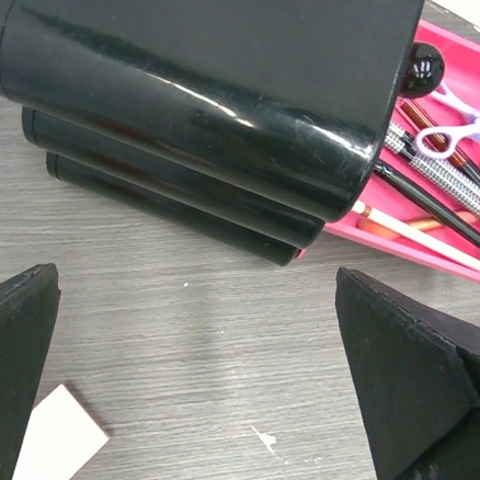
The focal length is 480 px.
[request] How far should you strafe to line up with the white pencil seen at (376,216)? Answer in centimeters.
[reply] Right: 11.3 centimeters.
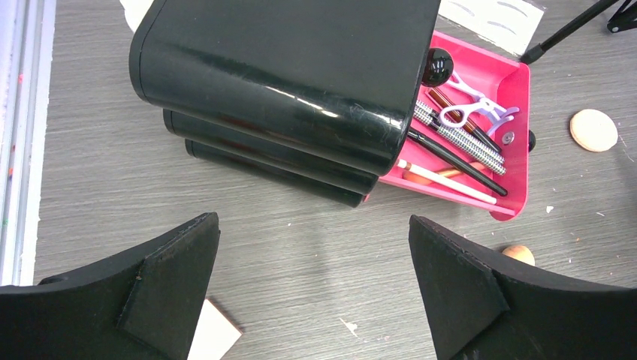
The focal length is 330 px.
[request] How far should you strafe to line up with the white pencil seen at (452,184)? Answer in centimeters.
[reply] Right: 13.5 centimeters.
